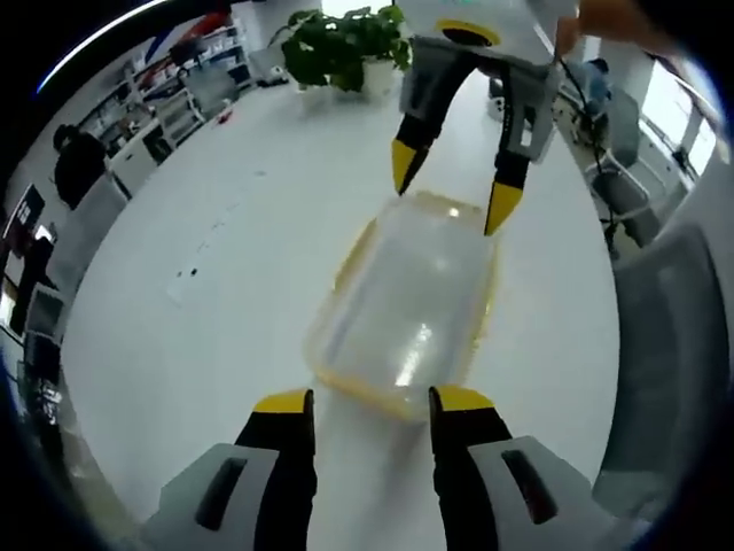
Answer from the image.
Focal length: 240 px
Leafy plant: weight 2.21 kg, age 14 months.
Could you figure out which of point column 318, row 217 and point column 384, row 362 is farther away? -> point column 318, row 217
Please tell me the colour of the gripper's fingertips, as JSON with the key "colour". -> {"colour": "yellow"}
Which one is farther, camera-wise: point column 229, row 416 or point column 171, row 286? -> point column 171, row 286
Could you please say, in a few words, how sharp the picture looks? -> Somewhat blurry and soft.
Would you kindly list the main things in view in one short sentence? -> In view are two grippers, a shallow translucent container, a table, a leafy plant, some chairs and people in the background.
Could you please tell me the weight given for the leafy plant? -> The leafy plant's weight is given as 2.21 kg.
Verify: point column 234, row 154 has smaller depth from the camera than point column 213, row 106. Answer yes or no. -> yes
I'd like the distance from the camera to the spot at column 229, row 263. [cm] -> 28.1
